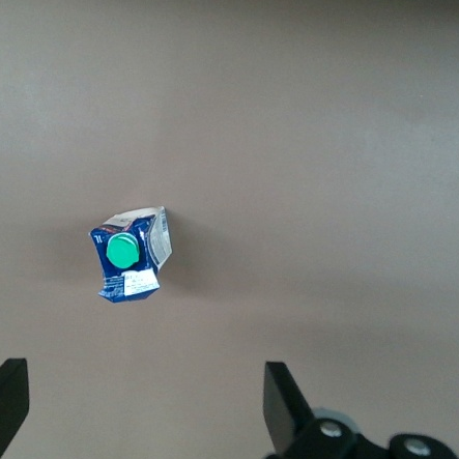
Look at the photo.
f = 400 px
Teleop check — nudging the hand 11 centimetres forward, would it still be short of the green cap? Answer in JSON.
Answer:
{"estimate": true}
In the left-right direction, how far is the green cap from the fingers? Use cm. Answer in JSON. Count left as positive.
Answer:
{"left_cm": 4.2}
